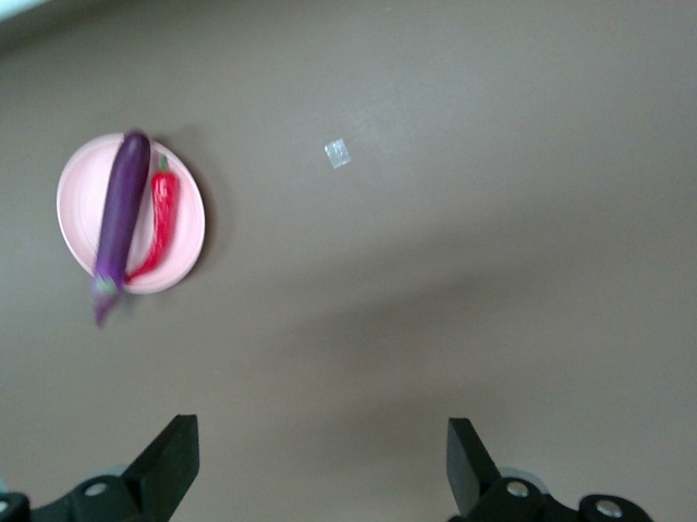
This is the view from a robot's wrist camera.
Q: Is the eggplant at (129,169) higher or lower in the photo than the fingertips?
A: Higher
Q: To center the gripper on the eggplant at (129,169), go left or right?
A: Left
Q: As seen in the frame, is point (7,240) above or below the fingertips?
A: Above
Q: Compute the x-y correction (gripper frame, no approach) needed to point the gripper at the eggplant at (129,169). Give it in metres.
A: Left 0.251 metres; up 0.146 metres
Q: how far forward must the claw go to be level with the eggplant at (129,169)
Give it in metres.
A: 0.340 metres
